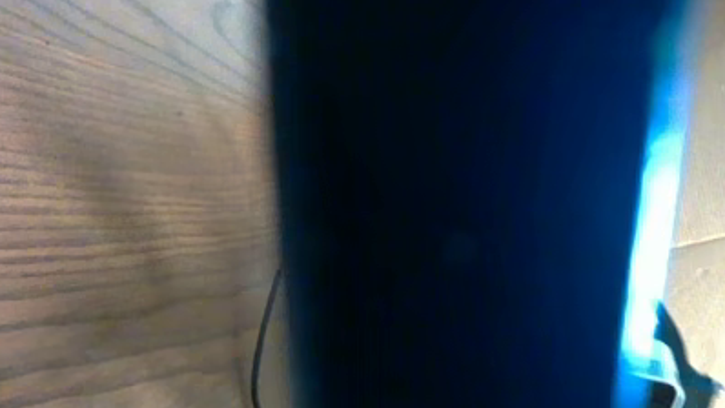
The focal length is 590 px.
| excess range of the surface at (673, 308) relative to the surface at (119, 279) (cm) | 57.7 |
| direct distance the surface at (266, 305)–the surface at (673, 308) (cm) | 71.2 |
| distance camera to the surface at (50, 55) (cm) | 30.2 |
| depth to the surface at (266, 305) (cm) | 47.4 |
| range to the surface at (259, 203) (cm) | 50.0 |
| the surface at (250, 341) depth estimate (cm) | 43.5 |
